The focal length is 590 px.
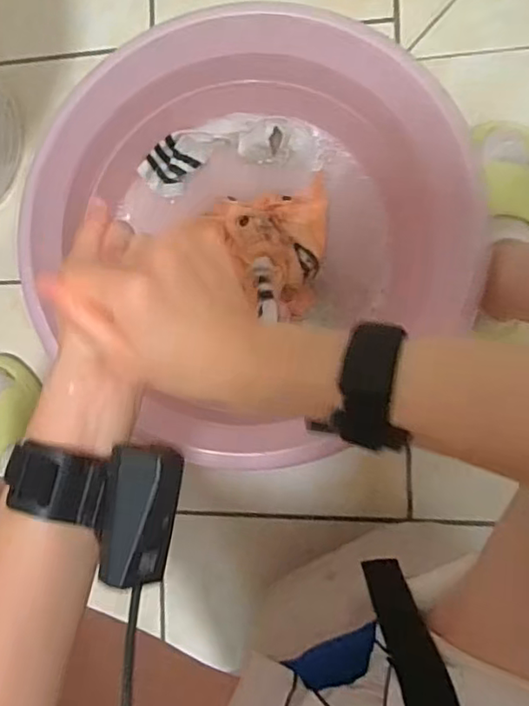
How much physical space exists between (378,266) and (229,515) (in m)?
0.375

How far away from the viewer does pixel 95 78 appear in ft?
1.915

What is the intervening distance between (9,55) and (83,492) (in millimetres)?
722

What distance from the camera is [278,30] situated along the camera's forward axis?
60.3 cm

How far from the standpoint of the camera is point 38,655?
0.279 m

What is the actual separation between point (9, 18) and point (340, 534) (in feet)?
2.747

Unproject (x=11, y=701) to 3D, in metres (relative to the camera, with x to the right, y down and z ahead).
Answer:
(-0.120, 0.163, 0.268)

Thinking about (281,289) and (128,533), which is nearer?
(128,533)

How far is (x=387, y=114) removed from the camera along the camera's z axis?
0.629m

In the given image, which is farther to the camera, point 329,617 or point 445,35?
point 445,35

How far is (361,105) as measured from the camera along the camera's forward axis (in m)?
0.639

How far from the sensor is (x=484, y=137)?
2.377 ft

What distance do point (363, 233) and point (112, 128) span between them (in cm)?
32.8

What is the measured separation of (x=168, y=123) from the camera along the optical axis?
0.718m

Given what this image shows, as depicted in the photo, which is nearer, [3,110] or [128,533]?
[128,533]

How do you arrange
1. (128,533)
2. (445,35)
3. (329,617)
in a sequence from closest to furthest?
(128,533), (329,617), (445,35)

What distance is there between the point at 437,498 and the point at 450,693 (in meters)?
0.387

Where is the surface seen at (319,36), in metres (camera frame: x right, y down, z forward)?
(0.050, -0.322, 0.600)

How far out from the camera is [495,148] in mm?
723

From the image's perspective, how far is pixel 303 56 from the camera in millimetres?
615

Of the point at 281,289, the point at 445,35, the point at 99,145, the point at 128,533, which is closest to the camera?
the point at 128,533

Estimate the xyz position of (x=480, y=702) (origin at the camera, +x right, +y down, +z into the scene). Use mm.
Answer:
(118, 199, 374)

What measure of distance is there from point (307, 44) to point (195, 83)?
0.125m
